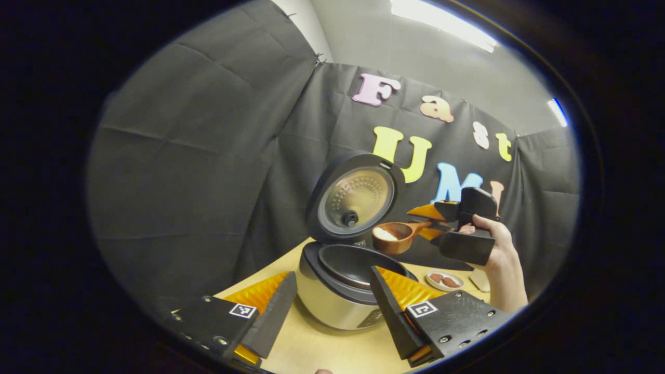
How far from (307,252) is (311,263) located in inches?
1.73

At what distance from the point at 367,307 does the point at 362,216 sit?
289 millimetres

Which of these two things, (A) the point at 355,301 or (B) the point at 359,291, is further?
(B) the point at 359,291

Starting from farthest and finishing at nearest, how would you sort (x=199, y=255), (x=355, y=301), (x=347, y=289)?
1. (x=199, y=255)
2. (x=347, y=289)
3. (x=355, y=301)

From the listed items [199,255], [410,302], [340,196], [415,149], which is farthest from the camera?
[415,149]

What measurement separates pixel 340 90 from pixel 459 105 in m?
0.89

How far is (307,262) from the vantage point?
296mm

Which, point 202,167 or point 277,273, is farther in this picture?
point 202,167

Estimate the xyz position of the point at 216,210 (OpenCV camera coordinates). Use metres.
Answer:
(-0.476, 0.092, 0.557)

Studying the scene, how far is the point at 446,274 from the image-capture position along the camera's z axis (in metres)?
0.60

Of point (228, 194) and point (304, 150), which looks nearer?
point (228, 194)

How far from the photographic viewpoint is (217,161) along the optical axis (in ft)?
1.76

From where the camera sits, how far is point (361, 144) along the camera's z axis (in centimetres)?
89.0

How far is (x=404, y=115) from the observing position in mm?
897

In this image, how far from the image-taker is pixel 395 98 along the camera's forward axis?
913 mm

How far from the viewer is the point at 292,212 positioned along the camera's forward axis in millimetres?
852

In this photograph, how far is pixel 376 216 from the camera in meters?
0.47

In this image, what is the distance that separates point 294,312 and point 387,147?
0.94m

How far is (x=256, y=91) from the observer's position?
0.61 metres

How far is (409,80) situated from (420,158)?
2.421 feet

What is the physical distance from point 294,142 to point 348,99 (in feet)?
1.61

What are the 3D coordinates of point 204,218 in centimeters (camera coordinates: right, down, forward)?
(-50.2, 12.5, 50.1)

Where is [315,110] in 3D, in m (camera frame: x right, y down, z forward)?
(-0.108, -0.545, 0.894)
